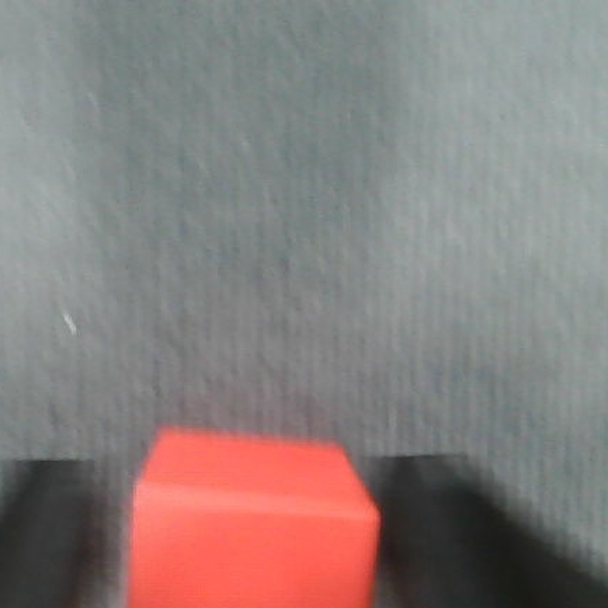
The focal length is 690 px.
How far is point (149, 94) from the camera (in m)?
0.130
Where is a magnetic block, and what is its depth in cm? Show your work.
Position in the image: (254, 530)
Edges: (131, 550), (374, 563)
Size in the image = √((374 − 131)² + (563 − 550)²) = 243 px
Real size ≈ 3.4 cm
Depth = focal length × real size / size in the image = 690 × 3.4 / 243 = 9.7 cm
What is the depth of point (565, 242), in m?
0.134
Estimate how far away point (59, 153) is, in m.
0.131
